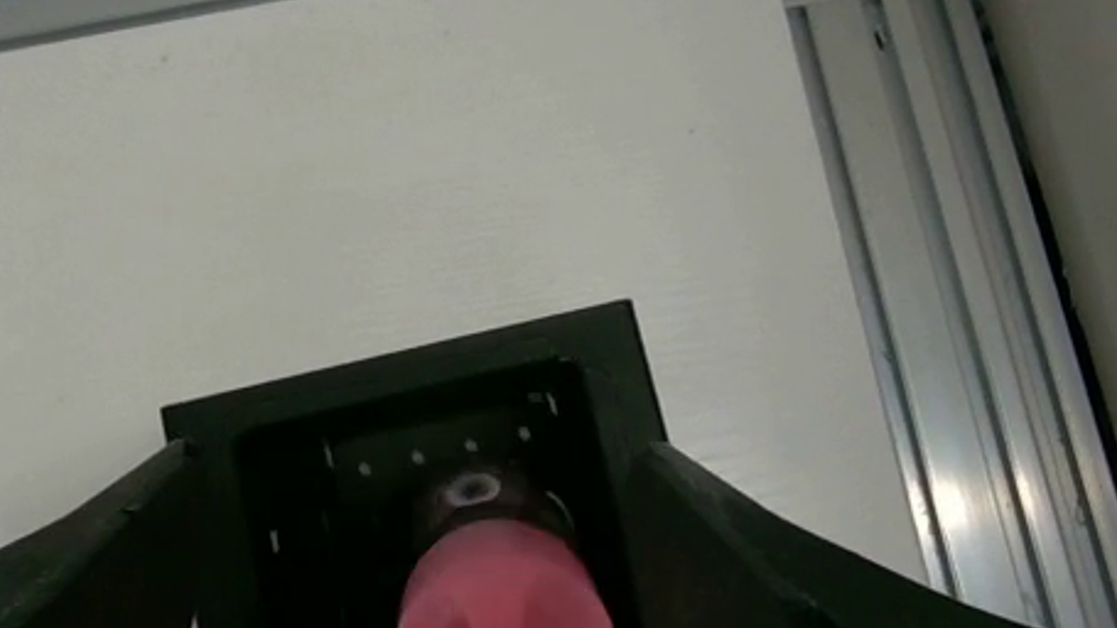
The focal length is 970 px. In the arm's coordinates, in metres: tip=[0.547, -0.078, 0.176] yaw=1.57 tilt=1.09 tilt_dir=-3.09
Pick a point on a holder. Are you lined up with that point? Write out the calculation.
Holder: at (369, 393)
Spot straight below the gripper: (442, 488)
Error right in the image ≈ -0.016 m
Error up in the image ≈ 0.021 m
Image right, in the arm's axes = (cos(yaw), sin(yaw)) = (cos(1.57), sin(1.57)) = (0.001, 1.000)
Image up, in the arm's axes = (-sin(yaw), cos(yaw)) = (-1.000, 0.001)
Move = error right × image right + error up × image up = -0.016 × (0.001, 1.000) + 0.021 × (-1.000, 0.001) = (-0.021, -0.016) m
Goal = tip + move = (0.547, -0.078) + (-0.021, -0.016) = (0.526, -0.094) m
Length of the move = √((-0.021)² + (-0.016)²) = 0.026 m
Lined up (within 0.02 m)? 0.026 ≥ 0.02, so no
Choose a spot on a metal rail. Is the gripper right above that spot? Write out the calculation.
Metal rail: at (909, 217)
Spot straight below the gripper: (442, 488)
Error right in the image ≈ 0.163 m
Error up in the image ≈ 0.107 m
Image right, in the arm's axes = (cos(yaw), sin(yaw)) = (cos(1.57), sin(1.57)) = (0.001, 1.000)
Image up, in the arm's axes = (-sin(yaw), cos(yaw)) = (-1.000, 0.001)
Move = error right × image right + error up × image up = 0.163 × (0.001, 1.000) + 0.107 × (-1.000, 0.001) = (-0.107, 0.163) m
Goal = tip + move = (0.547, -0.078) + (-0.107, 0.163) = (0.440, 0.085) m
Length of the move = √((-0.107)² + 0.163²) = 0.195 m
Lined up (within 0.02 m)? 0.195 ≥ 0.02, so no
